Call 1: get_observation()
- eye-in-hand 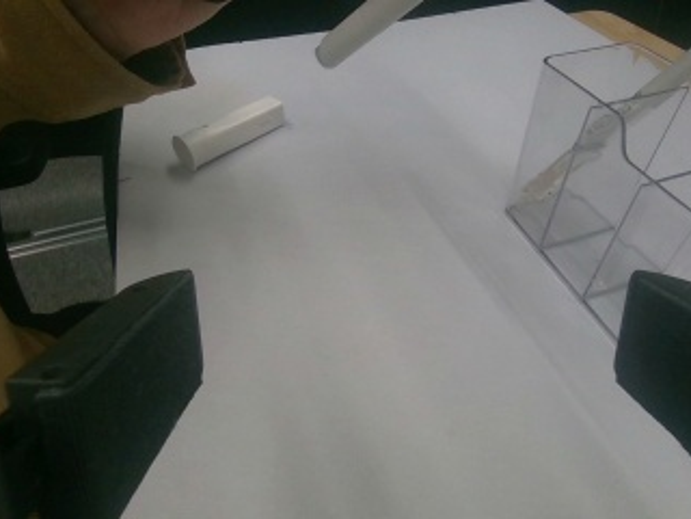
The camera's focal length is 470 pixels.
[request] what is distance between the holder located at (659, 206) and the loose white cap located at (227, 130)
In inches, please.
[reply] ~11.0 in
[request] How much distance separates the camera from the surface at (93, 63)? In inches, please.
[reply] ~10.4 in
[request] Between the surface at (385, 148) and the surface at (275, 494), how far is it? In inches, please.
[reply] ~10.1 in
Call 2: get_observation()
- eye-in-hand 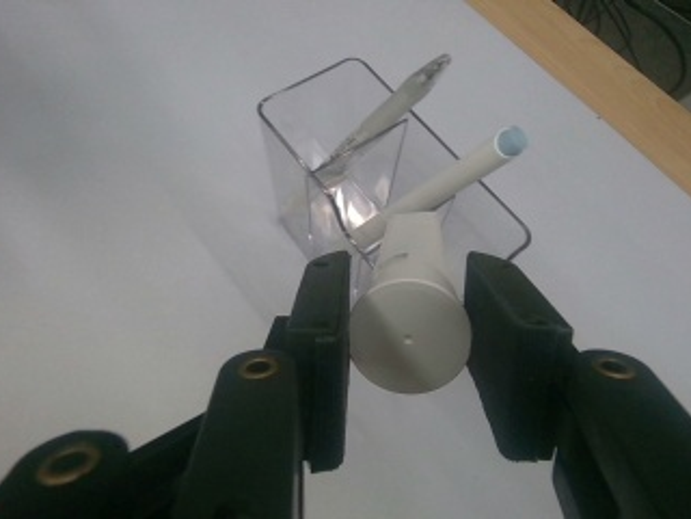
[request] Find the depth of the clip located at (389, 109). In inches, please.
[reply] ~8.6 in
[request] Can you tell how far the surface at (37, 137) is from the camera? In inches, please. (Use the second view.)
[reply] ~12.7 in
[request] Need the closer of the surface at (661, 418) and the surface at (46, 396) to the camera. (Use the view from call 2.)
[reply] the surface at (661, 418)
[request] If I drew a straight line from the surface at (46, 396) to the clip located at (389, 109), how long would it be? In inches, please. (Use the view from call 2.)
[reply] ~9.2 in
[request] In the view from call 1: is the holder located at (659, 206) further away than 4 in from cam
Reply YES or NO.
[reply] YES
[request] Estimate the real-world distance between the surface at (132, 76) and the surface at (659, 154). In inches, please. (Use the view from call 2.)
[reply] ~16.5 in
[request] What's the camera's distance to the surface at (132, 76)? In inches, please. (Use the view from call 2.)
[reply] ~13.8 in
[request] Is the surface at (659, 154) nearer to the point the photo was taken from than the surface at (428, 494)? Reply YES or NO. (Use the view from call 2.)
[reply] NO
